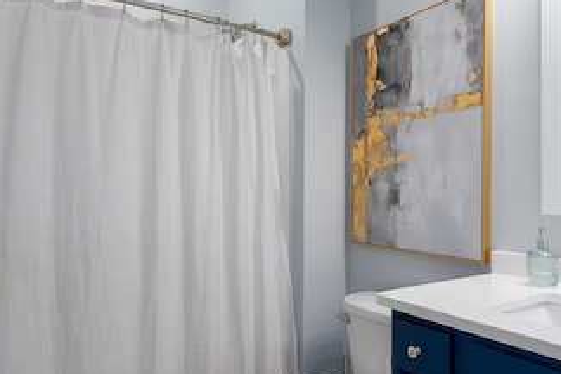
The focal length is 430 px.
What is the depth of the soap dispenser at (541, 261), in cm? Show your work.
Opposite edges: (542, 227), (542, 287)
True size ≈ 17.7 cm
Apparent size = 287 - 227 = 60 px
Depth = focal length · true size / apparent size = 430 · 17.7 / 60 = 126.8 cm
